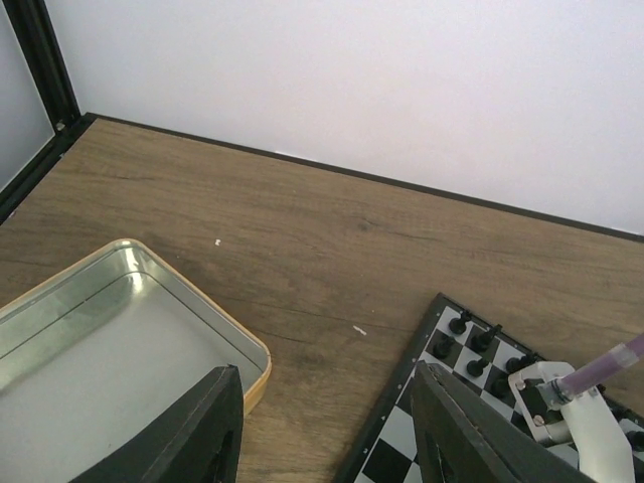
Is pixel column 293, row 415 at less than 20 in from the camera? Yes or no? Yes.
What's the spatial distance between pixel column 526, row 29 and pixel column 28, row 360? Taking depth into account, pixel column 526, row 29 and pixel column 28, row 360 are 22.7 in apart.
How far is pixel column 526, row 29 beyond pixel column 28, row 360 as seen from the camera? The depth gap between pixel column 28, row 360 and the farther pixel column 526, row 29 is 4.0 in.
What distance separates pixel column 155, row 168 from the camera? Measured from the camera, pixel column 155, row 168 is 19.4 in away.
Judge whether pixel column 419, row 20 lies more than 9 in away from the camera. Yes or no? Yes.
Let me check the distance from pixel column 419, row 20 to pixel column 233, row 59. The vector from pixel column 419, row 20 to pixel column 233, row 59 has a length of 8.7 in.
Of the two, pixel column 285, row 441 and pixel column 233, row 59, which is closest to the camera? In the depth comparison of pixel column 285, row 441 and pixel column 233, row 59, the closer one is pixel column 285, row 441.
